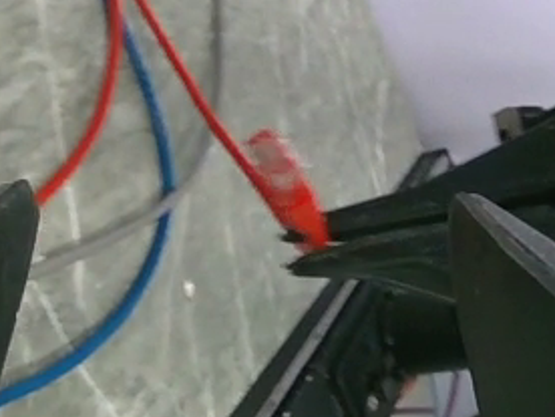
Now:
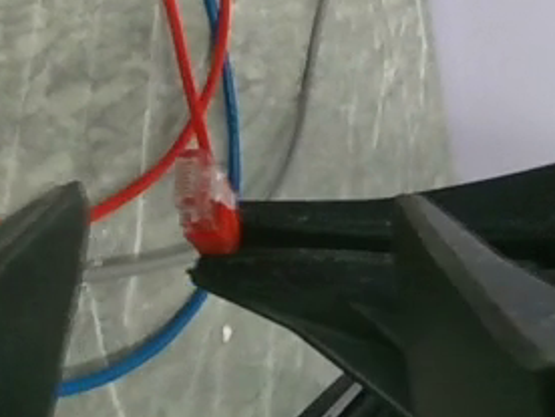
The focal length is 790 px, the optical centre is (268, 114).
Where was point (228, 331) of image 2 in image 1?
[190, 286]
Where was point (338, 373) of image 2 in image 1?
[316, 295]
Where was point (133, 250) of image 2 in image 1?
[73, 237]
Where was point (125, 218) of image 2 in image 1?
[56, 208]
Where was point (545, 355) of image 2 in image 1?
on the gripper
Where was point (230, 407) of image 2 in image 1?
[209, 355]
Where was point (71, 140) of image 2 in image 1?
out of view
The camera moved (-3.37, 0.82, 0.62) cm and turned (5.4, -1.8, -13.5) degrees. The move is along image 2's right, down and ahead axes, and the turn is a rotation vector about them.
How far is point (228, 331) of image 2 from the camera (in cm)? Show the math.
Match in image 1: (190, 286)
Lens distortion: small
With the camera's turn undone = (190, 286) rotated by (-5.4, 1.8, 13.5) degrees = (166, 344)
Disparity in x = 166 - 228 = -62 px
Pixels from centre = 166 - 268 = -102 px
Depth = (focal length * move right - pixels from centre * move ahead) / disparity = (790 * (-3.37) - (-102) * 0.62) / (-62) = (-2662.3 - (-63.24)) / (-62) = -2599.06 / (-62) = 41.9 cm
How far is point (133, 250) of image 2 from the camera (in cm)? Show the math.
Match in image 1: (73, 237)
Lens distortion: small
With the camera's turn undone = (73, 237) rotated by (-5.4, 1.8, 13.5) degrees = (64, 266)
Disparity in x = 64 - 133 = -69 px
Pixels from centre = 64 - 268 = -204 px
Depth = (focal length * move right - pixels from centre * move ahead) / disparity = (790 * (-3.37) - (-204) * 0.62) / (-69) = (-2662.3 - (-126.48)) / (-69) = -2535.82 / (-69) = 36.8 cm
